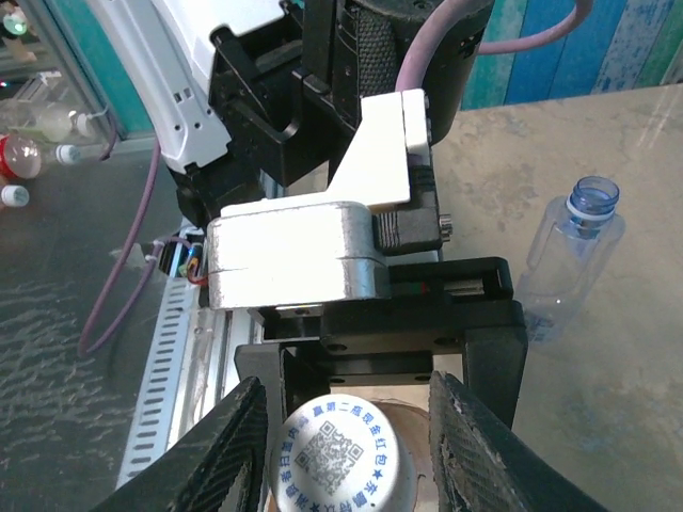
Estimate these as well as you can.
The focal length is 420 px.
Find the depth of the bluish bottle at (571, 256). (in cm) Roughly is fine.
Roughly 32 centimetres.
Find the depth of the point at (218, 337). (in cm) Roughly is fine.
Roughly 46 centimetres.
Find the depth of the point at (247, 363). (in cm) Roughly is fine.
Roughly 15 centimetres.
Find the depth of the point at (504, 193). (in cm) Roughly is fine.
Roughly 56 centimetres.
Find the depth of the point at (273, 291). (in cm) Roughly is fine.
Roughly 10 centimetres.
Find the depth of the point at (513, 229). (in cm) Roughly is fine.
Roughly 52 centimetres.
